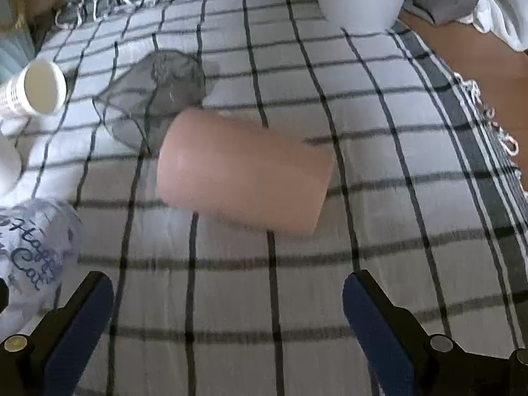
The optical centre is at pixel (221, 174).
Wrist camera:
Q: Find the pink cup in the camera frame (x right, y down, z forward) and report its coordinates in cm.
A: (1.1, -0.7, 20.3)
